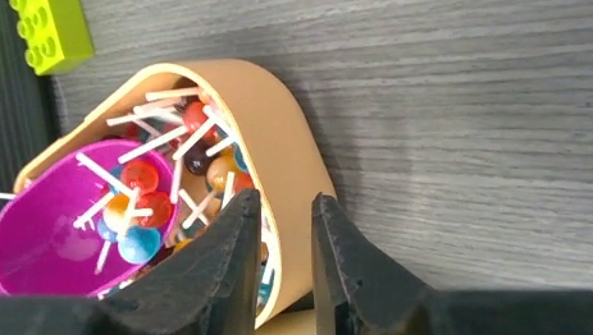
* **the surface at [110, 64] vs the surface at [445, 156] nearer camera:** the surface at [445, 156]
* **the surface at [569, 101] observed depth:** 6.1 inches
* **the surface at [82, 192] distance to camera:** 10.2 inches
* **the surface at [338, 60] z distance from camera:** 7.8 inches
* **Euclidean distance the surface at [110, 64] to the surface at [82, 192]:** 2.8 inches
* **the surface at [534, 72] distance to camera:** 6.2 inches
